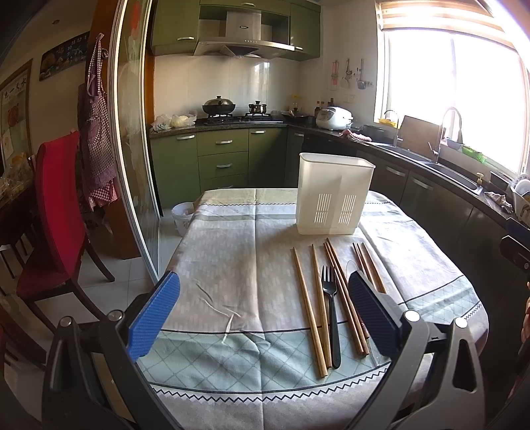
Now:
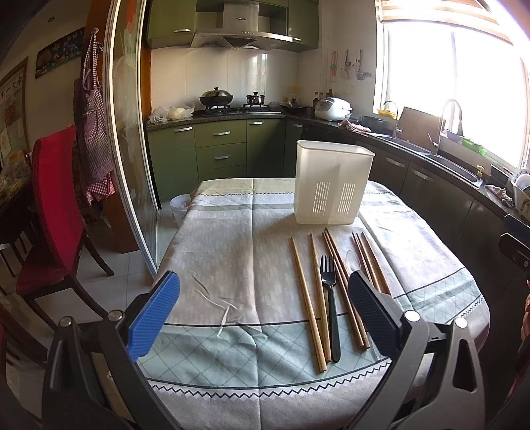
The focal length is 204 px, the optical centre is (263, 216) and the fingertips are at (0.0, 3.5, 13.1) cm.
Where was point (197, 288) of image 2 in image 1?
[202, 296]
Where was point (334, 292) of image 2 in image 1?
[334, 301]
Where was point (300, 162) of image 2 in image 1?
[302, 174]
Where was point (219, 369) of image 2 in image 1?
[223, 374]
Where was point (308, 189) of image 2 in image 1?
[310, 200]
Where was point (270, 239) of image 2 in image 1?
[273, 249]
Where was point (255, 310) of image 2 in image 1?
[259, 318]
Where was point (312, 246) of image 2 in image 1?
[313, 257]
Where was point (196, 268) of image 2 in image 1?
[200, 276]
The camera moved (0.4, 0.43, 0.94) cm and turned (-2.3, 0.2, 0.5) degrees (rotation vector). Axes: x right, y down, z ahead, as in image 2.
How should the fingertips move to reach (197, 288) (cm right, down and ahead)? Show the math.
Match in image 1: (202, 296)
Lens distortion: small
Without the rotation = (202, 296) rotated by (2.3, -0.2, -0.5) degrees = (203, 287)
Parallax in x = 203 - 197 = 6 px, too small to triangulate
Depth by eye ≈ 26.8 cm
Right of the camera ≈ -9.4 cm
Down from the camera ≈ 10.2 cm
From the fingertips = (right, down, depth) - fingertips = (-9.4, 10.2, 26.8) - (0.0, 3.5, 13.1) = (-9.4, 6.7, 13.7) cm
Between the fingers? no
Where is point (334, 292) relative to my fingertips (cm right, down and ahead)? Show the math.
Match in image 1: (334, 301)
Lens distortion: too large to triangulate
Depth by eye ≈ 26.5 cm
Right of the camera ≈ 10.1 cm
Down from the camera ≈ 10.9 cm
From the fingertips = (right, down, depth) - fingertips = (10.1, 10.9, 26.5) - (0.0, 3.5, 13.1) = (10.1, 7.4, 13.4) cm
Between the fingers? no
